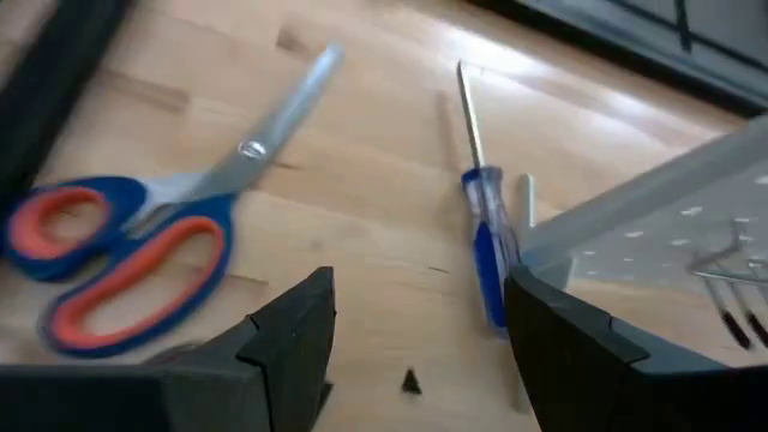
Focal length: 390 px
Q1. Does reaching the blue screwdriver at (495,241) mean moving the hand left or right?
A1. Right.

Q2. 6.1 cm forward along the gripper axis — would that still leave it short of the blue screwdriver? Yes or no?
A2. Yes.

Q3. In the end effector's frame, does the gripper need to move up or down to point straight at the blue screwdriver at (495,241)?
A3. Down.

